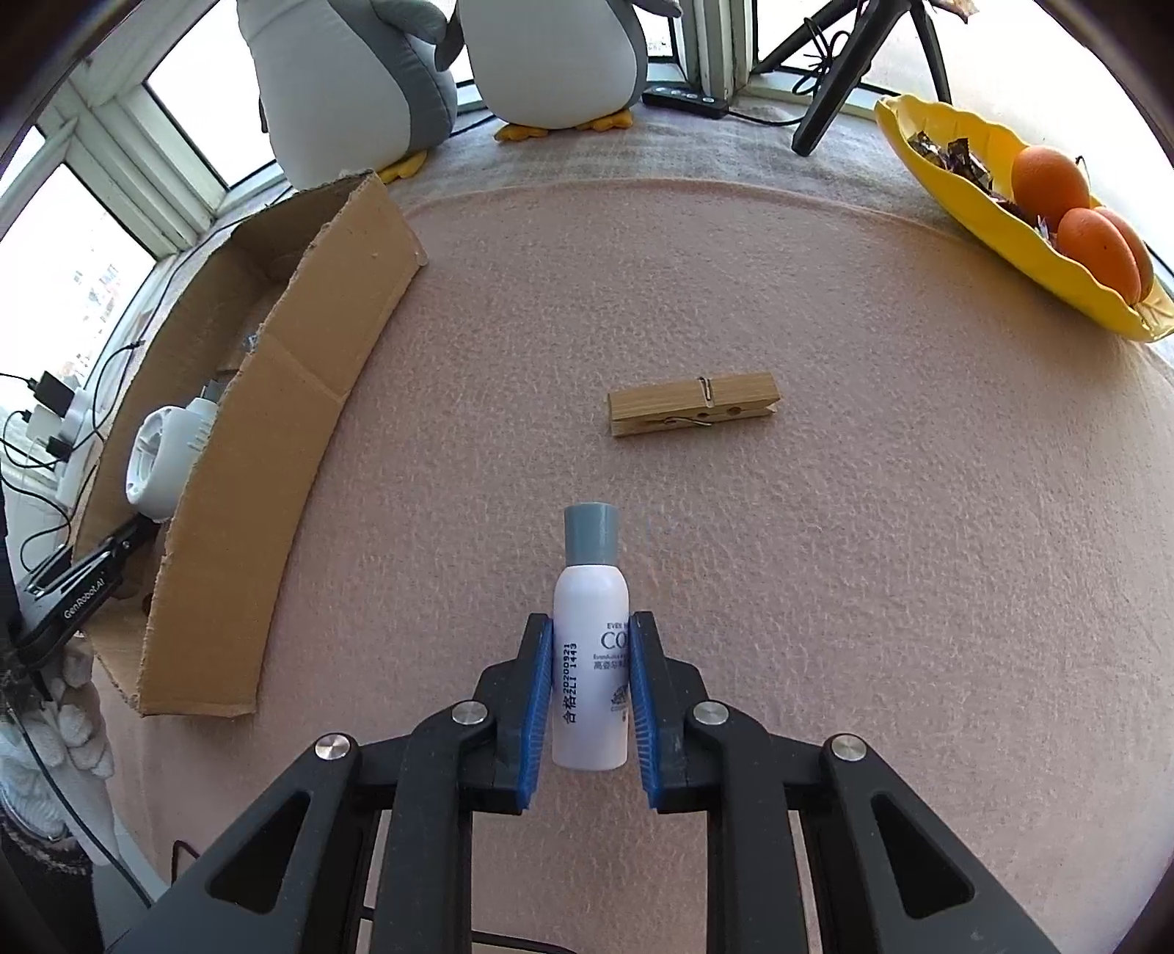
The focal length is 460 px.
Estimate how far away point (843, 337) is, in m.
0.156
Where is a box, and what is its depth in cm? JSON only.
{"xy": [320, 269], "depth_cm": 14.2}
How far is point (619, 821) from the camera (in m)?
0.119
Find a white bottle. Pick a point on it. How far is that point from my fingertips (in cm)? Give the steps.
Where the fingertips would meet: at (592, 635), depth ≈ 12.9 cm
White bottle: at (588, 700), depth ≈ 10.5 cm
Forward = object depth - fingertip depth = 10.5 - 12.9 = -2.4 cm
Right of the fingertips ≈ -0.1 cm
Down from the fingertips ≈ 1.0 cm
Total distance = sqrt(forward^2 + right^2 + down^2) = sqrt((-2.4)^2 + (-0.1)^2 + 1.0^2) = 2.6 cm
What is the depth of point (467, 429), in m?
0.171
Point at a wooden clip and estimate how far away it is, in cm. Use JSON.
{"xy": [698, 402], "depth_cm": 14.5}
